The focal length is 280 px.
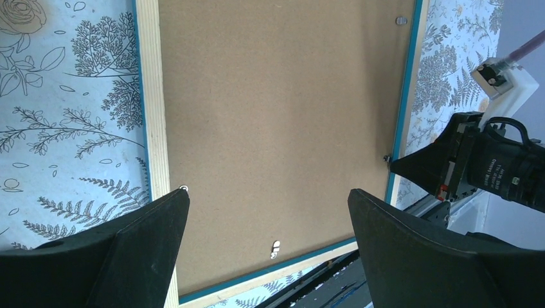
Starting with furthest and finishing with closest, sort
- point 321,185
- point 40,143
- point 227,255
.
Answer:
point 321,185 > point 227,255 > point 40,143

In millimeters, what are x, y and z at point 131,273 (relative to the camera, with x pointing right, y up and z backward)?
(-46, -38, -88)

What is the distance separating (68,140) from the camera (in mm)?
203

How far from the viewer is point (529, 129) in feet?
1.92

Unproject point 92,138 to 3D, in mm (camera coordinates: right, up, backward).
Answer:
(-140, 14, -211)

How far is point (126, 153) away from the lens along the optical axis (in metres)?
0.23

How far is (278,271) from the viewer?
354mm

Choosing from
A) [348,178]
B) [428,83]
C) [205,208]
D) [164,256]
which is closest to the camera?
[164,256]

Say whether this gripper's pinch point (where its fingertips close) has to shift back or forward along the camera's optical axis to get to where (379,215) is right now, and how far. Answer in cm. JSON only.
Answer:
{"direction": "back", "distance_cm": 4.2}

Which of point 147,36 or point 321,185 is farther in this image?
point 321,185

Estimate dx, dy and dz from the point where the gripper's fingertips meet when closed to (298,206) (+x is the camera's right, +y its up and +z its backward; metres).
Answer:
(0.033, -0.043, -0.194)

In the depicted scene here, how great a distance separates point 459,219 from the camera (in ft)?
2.06

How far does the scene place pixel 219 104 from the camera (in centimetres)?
25.7

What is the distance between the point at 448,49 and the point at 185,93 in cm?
42.2

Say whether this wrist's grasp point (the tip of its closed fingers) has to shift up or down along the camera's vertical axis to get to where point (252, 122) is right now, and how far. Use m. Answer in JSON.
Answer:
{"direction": "up", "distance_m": 0.053}

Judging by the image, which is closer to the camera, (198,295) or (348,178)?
(198,295)

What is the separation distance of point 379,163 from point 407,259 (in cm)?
34.1

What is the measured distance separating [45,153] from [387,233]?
9.05 inches

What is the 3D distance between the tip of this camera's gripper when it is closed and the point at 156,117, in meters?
0.13

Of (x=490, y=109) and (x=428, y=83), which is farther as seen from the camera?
(x=428, y=83)

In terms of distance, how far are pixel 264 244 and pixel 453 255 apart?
0.936ft

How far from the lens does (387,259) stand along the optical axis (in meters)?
0.10

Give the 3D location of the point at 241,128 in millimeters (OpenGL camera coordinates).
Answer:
(-32, 29, -276)

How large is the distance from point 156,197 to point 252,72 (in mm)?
146

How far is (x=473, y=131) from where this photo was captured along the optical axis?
11.03 inches

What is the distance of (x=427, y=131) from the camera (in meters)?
0.46

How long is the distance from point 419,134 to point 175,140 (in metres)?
0.39
